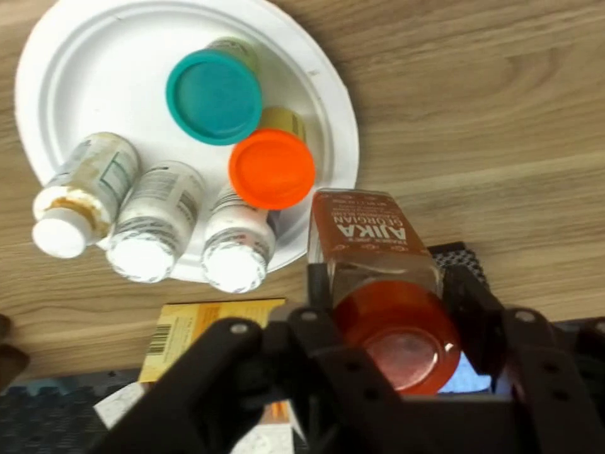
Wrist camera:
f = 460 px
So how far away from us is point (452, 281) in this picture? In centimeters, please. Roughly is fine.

16 cm

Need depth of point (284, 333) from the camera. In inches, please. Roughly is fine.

5 in

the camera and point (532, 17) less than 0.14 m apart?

No

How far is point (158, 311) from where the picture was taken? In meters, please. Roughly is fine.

0.42 m

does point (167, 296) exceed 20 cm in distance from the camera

Yes

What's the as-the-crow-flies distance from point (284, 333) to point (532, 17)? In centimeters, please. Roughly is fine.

25 cm

